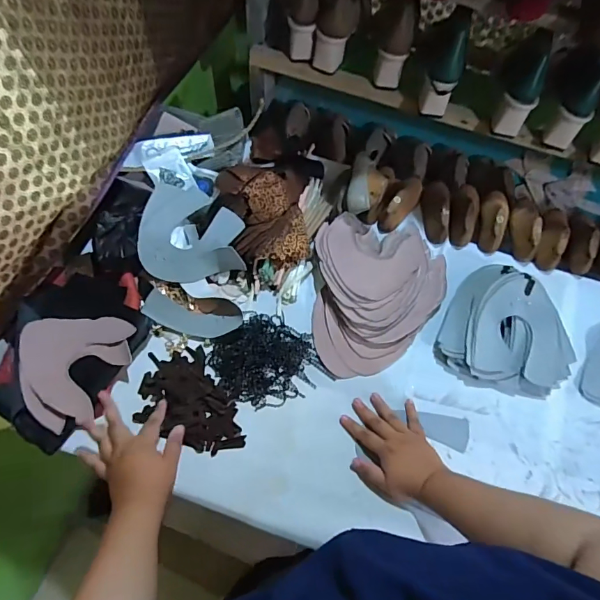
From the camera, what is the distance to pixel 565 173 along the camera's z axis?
1100mm

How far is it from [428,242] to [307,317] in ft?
0.912

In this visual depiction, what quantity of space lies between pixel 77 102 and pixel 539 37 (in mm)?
717

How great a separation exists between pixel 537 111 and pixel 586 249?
10.14 inches

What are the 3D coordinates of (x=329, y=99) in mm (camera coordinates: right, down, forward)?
(78, -539, 1209)

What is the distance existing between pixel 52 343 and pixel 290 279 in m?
0.402

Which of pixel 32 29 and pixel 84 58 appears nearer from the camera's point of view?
pixel 32 29

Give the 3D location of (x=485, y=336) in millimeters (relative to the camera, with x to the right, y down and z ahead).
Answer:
(295, 61, 697)

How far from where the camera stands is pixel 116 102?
71.1 centimetres

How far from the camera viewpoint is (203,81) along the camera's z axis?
1133mm

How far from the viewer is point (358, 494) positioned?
61.1 centimetres

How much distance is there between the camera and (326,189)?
842 mm

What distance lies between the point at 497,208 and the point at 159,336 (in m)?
0.645

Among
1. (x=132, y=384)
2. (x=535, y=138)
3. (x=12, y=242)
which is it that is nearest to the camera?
(x=12, y=242)

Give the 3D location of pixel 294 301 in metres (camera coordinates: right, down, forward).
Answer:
(-0.011, 0.005, 0.752)

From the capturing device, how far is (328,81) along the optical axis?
0.865 m

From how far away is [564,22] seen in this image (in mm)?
637

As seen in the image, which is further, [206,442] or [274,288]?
[274,288]

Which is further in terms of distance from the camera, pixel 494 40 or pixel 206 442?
pixel 494 40

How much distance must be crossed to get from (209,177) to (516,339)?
1.977 feet

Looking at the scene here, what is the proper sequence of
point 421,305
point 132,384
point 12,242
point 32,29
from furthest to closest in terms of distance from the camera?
point 421,305 > point 132,384 > point 12,242 > point 32,29

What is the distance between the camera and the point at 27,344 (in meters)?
0.634

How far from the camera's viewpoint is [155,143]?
0.806 m
